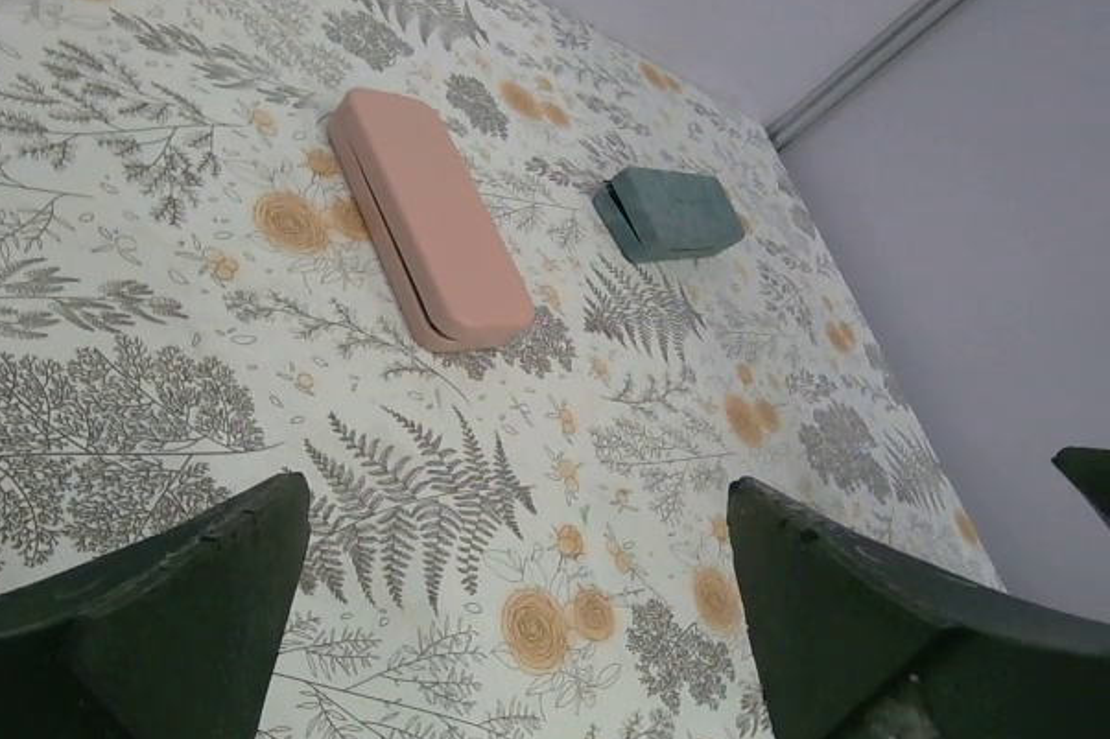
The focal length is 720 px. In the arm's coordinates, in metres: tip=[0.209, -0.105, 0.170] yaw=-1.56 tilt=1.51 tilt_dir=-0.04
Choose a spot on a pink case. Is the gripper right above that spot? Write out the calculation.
Pink case: pixel (448, 264)
Where the gripper would land: (241, 665)
Gap right in the image: about 0.050 m
Gap up in the image: about 0.208 m
Image right, in the arm's axes = (cos(yaw), sin(yaw)) = (cos(-1.56), sin(-1.56)) = (0.011, -1.000)
Image up, in the arm's axes = (-sin(yaw), cos(yaw)) = (1.000, 0.011)
Move = gap right * image right + gap up * image up = 0.050 * (0.011, -1.000) + 0.208 * (1.000, 0.011) = (0.209, -0.048) m
New position = tip + move = (0.209, -0.105) + (0.209, -0.048) = (0.418, -0.153) m
Distance to move = sqrt(0.209^2 + (-0.048)^2) = 0.214 m
Lined up (within 0.02 m)? 0.214 >= 0.02, so no
